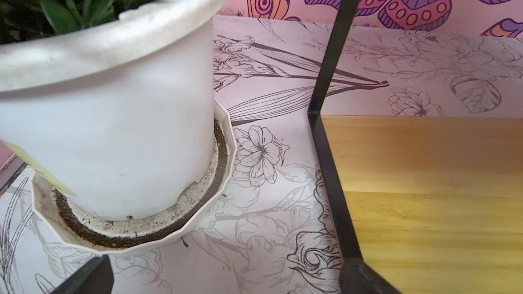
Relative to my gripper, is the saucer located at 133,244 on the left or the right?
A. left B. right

A.

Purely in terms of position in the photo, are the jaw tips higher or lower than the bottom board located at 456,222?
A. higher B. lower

B.

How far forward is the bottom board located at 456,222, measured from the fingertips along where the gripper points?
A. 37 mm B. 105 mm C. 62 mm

C.

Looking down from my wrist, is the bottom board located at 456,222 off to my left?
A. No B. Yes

A.

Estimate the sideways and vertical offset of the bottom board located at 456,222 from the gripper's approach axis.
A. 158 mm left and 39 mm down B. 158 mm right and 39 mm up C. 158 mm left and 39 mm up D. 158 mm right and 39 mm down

D.

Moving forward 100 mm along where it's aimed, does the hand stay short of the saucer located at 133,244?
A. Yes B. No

B.

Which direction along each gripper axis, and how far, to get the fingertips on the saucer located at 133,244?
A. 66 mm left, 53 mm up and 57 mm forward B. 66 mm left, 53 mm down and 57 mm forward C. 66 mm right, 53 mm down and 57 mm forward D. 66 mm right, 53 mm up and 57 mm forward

B.

